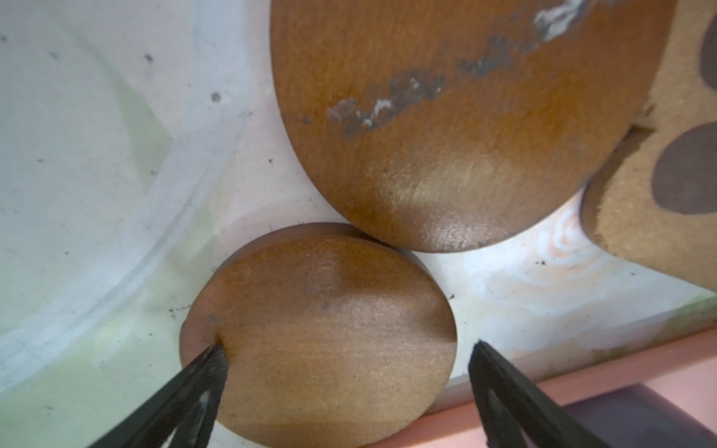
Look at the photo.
Determine whether point (103, 330) is positioned at a distance of less than 200 mm from the camera. Return JSON.
Answer:
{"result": true}
Compute the depth of point (216, 281) in camera coordinates. Give it in millimeters. A rough figure will do. Return JSON.
Answer:
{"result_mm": 86}
Checking: how far is point (316, 75) from point (103, 330), in millimeters? A rough figure will do. Return JSON.
Answer:
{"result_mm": 126}
Estimate the distance from the camera to point (623, 24). Give it in millimeters. A rough figure will do. Return JSON.
Answer:
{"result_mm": 70}
Let me check the distance from point (308, 47) to point (376, 130). Give it in millimeters. A rough figure will do. Return JSON.
Answer:
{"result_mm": 27}
